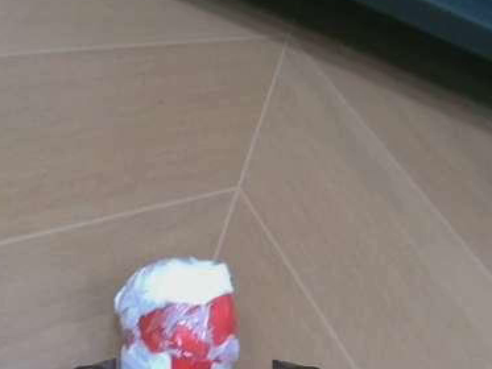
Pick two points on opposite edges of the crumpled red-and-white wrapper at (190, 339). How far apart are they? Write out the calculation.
Actual span ~ 4.5 cm
Edges: (124, 338), (238, 341)
Apparent span = sqrt((238 - 124)**2 + (341 - 338)**2) = 114 px
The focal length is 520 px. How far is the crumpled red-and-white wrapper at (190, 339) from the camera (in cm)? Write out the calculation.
Depth = focal length * actual span / apparent span = 520 * 4.5 / 114 = 20.5 cm
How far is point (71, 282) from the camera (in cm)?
25.1
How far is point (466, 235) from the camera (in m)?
0.353
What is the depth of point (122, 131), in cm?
31.7
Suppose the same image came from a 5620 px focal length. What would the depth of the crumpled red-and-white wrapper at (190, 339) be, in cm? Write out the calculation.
Depth = focal length * actual span / apparent span = 5620 * 4.5 / 114 = 221.8 cm
